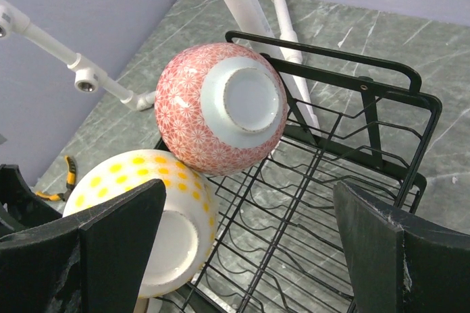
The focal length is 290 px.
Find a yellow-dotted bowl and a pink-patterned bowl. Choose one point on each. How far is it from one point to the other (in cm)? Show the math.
Yellow-dotted bowl: pixel (188, 225), depth ~ 20.3 cm
Pink-patterned bowl: pixel (221, 110), depth ~ 20.4 cm
Offset in the image plane ~ 8.4 cm
Depth offset = 20.4 - 20.3 = 0.1 cm
Distance = sqrt(offset in the image plane**2 + depth offset**2) = sqrt(8.4**2 + 0.1**2) = 8.4 cm
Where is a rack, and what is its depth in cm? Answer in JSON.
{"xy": [275, 270], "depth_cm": 43.0}
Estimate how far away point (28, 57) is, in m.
0.614
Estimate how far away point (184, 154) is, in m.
0.231
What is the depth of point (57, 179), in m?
0.687
